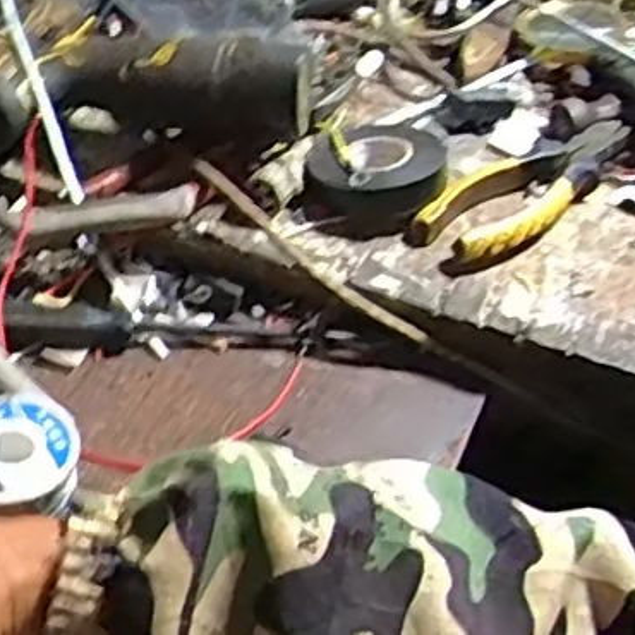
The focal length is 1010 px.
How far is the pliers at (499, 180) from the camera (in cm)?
55.3
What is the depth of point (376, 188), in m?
0.537
